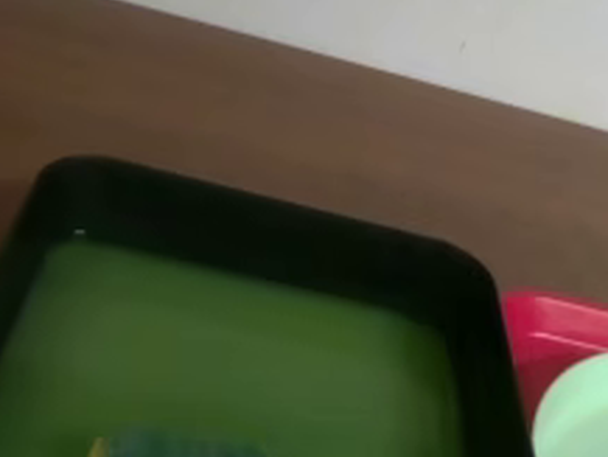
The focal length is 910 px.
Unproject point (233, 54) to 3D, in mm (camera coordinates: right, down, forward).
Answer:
(-44, -111, 579)

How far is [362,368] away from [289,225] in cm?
6.7

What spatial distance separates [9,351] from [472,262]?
0.606 feet

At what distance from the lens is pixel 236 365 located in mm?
351

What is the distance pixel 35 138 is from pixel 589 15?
14.80 inches

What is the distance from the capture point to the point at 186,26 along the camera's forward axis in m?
0.595

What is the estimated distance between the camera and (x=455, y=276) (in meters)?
0.388

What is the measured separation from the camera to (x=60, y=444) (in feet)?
0.984

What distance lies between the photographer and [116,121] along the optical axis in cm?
47.7

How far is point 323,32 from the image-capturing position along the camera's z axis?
0.616m

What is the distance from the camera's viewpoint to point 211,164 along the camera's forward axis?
18.45 inches

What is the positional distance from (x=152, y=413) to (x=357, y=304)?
0.113 meters

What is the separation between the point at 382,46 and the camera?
24.43 inches

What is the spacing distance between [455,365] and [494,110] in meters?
0.287

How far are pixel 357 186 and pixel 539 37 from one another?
21.2 cm

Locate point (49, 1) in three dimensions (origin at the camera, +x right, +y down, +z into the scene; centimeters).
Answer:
(-15.9, -14.3, 57.0)

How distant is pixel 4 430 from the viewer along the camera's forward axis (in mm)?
299

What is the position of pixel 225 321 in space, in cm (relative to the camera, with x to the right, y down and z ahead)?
(-3.0, 3.6, 36.9)
